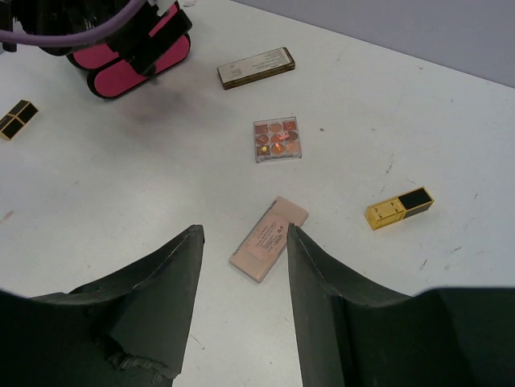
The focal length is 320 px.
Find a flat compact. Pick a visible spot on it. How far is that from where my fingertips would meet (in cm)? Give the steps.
Where the fingertips would meet: at (244, 233), depth ~ 14.9 cm
Flat compact: at (257, 68), depth ~ 53.8 cm
Forward = object depth - fingertip depth = 53.8 - 14.9 = 38.9 cm
Right of the fingertips ~ 0.5 cm
Down from the fingertips ~ -23.8 cm
Straight-line distance = sqrt(forward**2 + right**2 + down**2) = sqrt(38.9**2 + 0.5**2 + (-23.8)**2) = 45.6 cm
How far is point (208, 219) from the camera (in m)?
0.41
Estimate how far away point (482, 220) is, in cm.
36.7
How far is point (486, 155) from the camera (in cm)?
41.1
